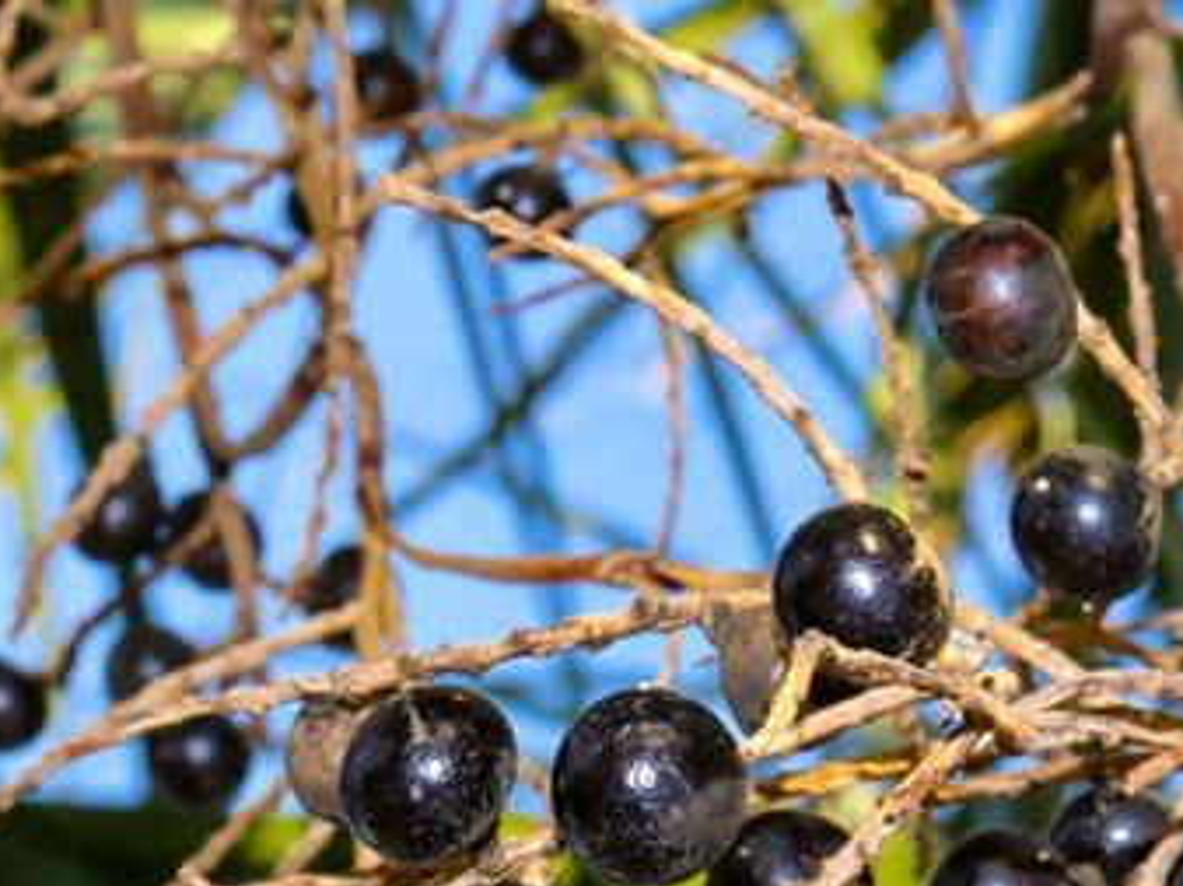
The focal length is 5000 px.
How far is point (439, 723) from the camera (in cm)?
28.3
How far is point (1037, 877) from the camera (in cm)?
32.6
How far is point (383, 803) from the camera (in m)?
0.282
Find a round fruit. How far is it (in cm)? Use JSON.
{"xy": [649, 789], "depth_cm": 27.5}
